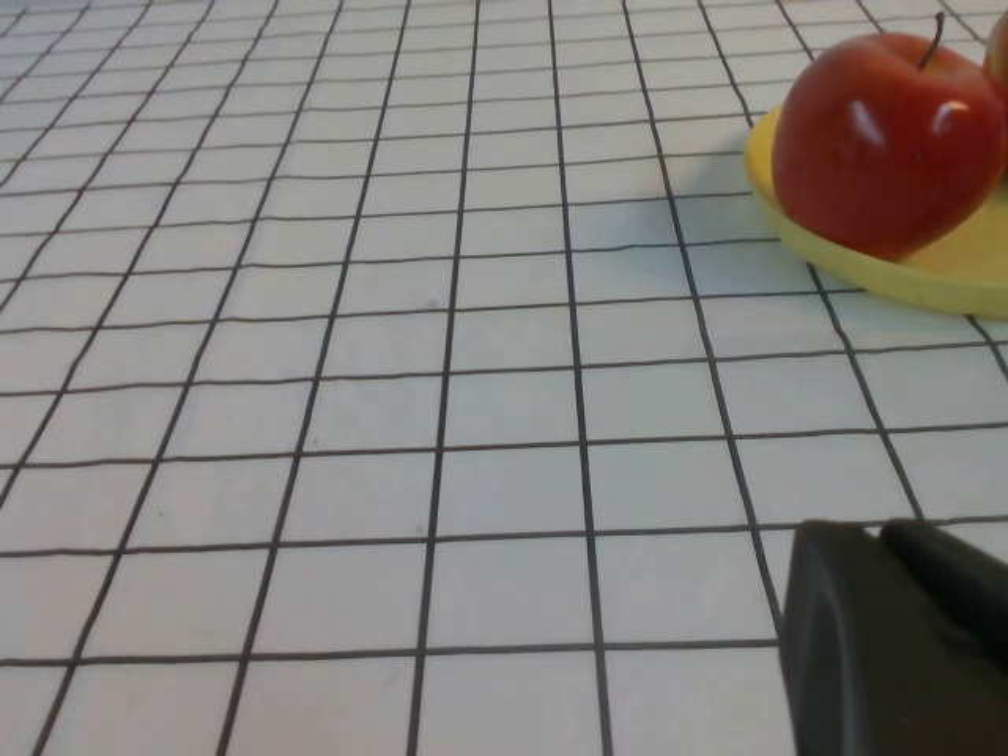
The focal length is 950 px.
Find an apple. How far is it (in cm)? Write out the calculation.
Pixel: (890, 142)
Endpoints: (818, 59), (955, 226)
Apparent size = √((955 − 818)² + (226 − 59)²) = 216 px
True size ≈ 7.8 cm
Depth = focal length × true size ÷ apparent size = 950 × 7.8 ÷ 216 = 34.3 cm
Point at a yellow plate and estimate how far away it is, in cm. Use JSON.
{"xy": [956, 274], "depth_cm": 36.7}
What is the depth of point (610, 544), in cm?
28.1
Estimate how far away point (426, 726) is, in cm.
24.1
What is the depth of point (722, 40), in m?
0.56
